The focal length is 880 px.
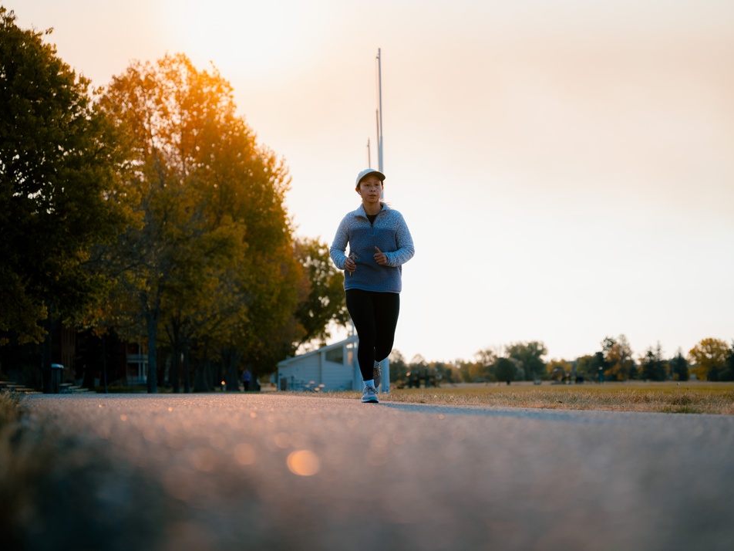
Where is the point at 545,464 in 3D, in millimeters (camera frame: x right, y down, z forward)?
(551, 585, 2711)

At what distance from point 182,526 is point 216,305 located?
37.8 meters

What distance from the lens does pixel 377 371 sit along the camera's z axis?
9.65m

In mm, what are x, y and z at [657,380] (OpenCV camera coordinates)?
(22172, 7979, 66985)

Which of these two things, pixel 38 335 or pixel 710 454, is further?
pixel 38 335

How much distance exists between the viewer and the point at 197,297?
34.7 m

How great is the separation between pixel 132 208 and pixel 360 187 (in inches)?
862

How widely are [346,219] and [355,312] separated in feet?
3.74

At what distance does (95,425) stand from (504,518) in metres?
2.39

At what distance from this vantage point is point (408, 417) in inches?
195

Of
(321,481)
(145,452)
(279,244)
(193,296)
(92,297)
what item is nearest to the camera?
(321,481)

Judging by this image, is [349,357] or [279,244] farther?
[349,357]

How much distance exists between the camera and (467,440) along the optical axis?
3.45 meters

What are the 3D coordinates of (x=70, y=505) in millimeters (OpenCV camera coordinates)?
(-660, 511, 1958)

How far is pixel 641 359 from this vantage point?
7248 centimetres

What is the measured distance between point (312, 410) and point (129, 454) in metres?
2.82

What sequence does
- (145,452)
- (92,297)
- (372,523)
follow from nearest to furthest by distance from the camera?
(372,523) → (145,452) → (92,297)

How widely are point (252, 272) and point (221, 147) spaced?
5.85m

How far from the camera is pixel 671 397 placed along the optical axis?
11517 mm

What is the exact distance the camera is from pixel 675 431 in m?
3.82

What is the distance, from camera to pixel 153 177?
34217mm

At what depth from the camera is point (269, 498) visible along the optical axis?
2073 millimetres

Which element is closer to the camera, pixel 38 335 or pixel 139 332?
pixel 38 335
